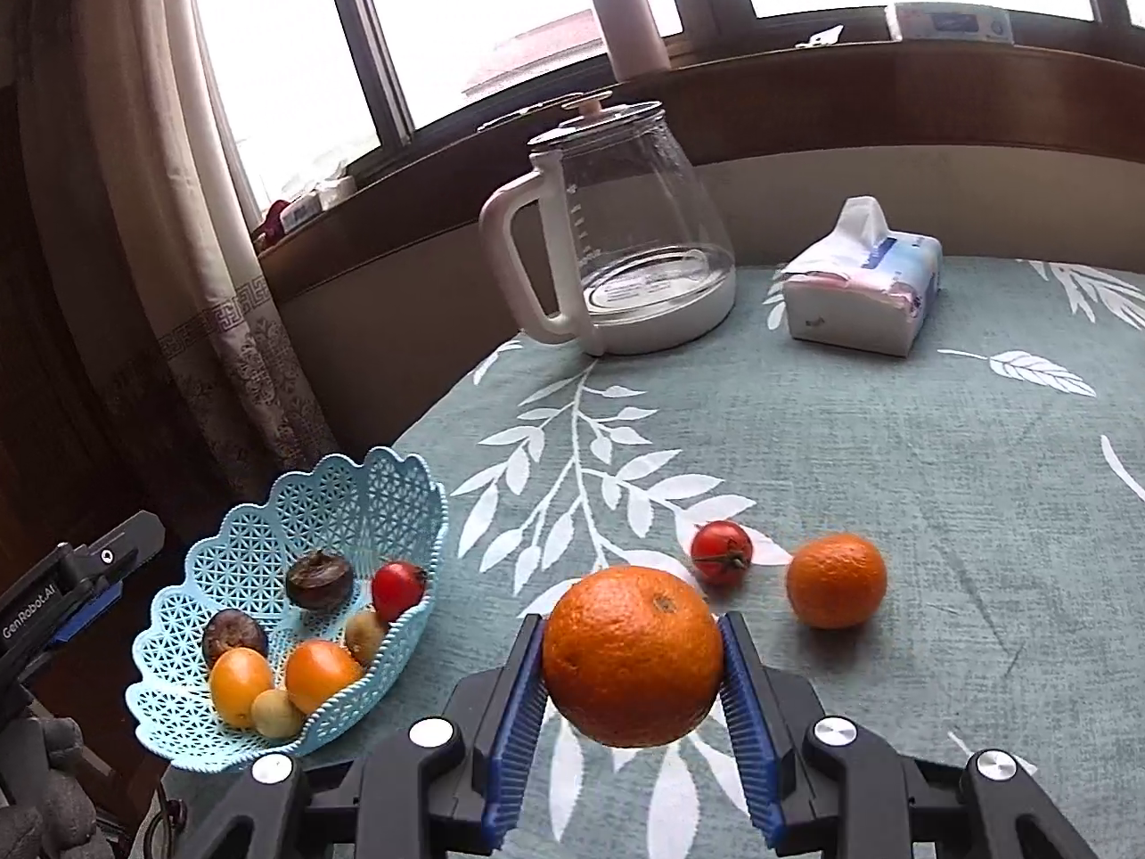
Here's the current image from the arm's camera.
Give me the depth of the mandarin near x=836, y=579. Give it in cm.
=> 18.3 cm.
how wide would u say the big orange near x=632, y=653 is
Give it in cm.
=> 3.6 cm.
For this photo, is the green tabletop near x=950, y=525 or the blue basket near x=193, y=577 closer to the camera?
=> The green tabletop.
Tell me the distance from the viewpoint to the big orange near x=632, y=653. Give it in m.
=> 0.097 m.
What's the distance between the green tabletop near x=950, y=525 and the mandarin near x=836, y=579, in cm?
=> 8.0 cm.
